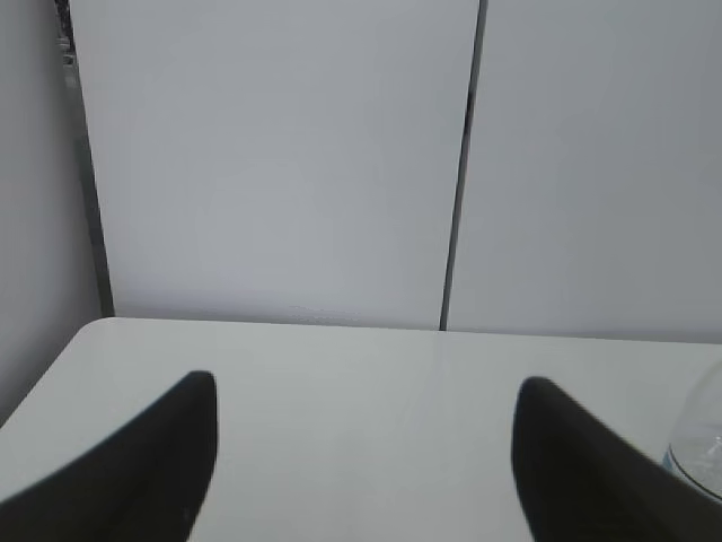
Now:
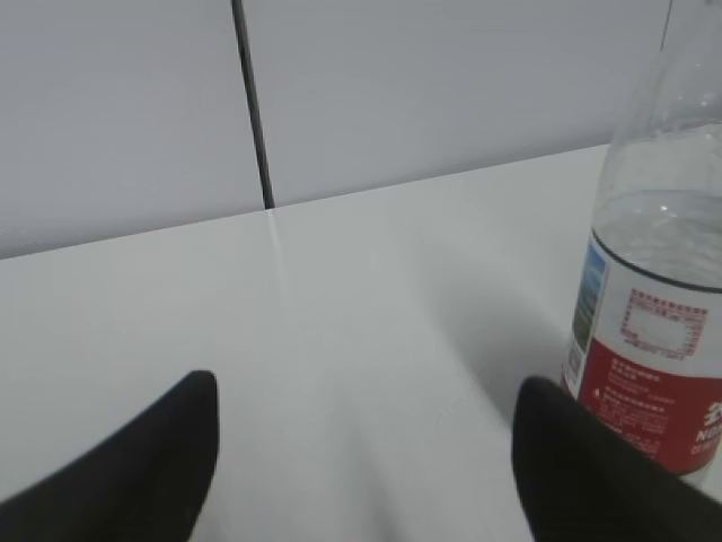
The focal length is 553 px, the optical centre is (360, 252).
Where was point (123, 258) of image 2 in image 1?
[342, 349]
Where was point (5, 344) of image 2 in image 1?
[272, 394]
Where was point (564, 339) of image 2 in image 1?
hidden
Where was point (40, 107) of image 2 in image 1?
[316, 241]
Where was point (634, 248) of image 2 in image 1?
[688, 464]
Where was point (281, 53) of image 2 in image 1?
[479, 229]
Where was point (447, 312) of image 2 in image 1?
hidden
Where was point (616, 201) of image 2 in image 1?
[683, 433]
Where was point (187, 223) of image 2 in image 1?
[384, 329]
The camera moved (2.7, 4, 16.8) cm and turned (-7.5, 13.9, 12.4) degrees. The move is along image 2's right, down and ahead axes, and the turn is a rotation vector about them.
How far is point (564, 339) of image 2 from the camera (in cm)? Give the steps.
Same point in image 1: hidden, so can't triangulate
Estimated depth ≈ 32.0 cm
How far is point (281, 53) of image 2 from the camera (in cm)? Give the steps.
Same point in image 1: (479, 229)
Lens distortion: small
Corrected for the turn = (479, 229) rotated by (7.5, -13.9, -12.4) degrees = (329, 147)
Parallax in y = 147 − 53 = 94 px
Pixels from centre = 147 − 252 = -105 px
Depth = (focal length × move down − pixels from centre × move ahead) ÷ parallax = (553 × 4 − (-105) × 16.8) ÷ 94 = (2212 − (-1764)) ÷ 94 = 3976 ÷ 94 = 42.3 cm
